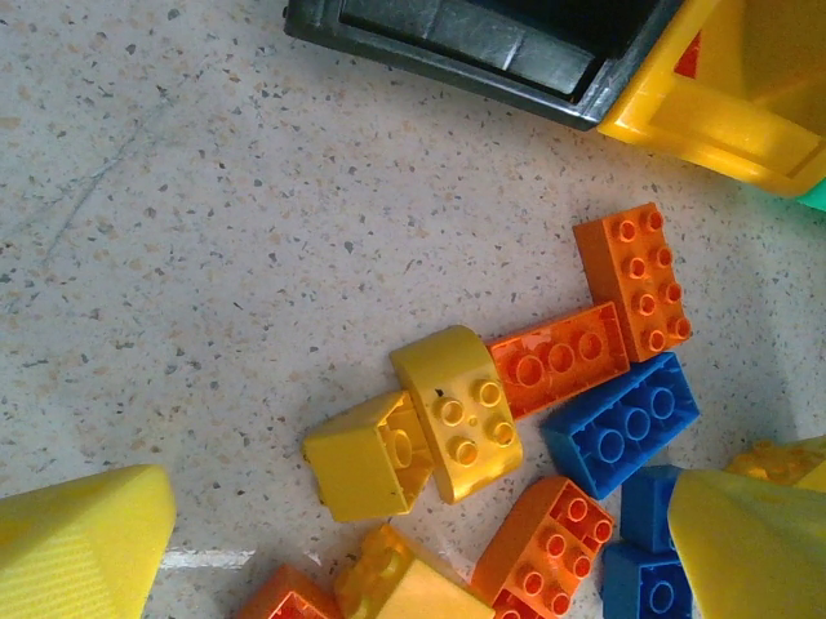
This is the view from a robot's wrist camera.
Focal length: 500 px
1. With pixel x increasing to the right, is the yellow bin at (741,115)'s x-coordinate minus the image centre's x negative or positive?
positive
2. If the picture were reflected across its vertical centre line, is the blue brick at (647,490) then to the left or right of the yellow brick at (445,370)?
left
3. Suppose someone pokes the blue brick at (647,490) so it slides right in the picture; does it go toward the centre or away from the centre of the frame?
away from the centre
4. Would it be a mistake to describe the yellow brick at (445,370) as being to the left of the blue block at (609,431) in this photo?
no
